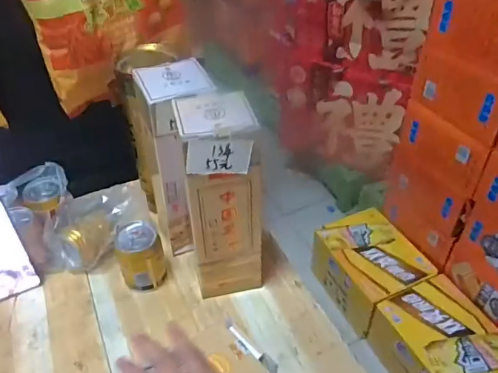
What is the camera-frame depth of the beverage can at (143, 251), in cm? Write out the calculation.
Edges: (140, 220), (140, 290)
Actual span across the view ≈ 10.3 cm
Apparent span = 290 − 220 = 70 px
Focal length ≈ 440 px
Distance from the camera = focal length × actual span ÷ apparent span = 440 × 10.3 ÷ 70 = 64.7 cm
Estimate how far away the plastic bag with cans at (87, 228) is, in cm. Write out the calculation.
Edges: (115, 185), (76, 272)
Actual span across the view ≈ 14.6 cm
Apparent span = √((115 − 76)² + (272 − 185)²) = 95 px
Distance from the camera = focal length × actual span ÷ apparent span = 440 × 14.6 ÷ 95 = 67.6 cm
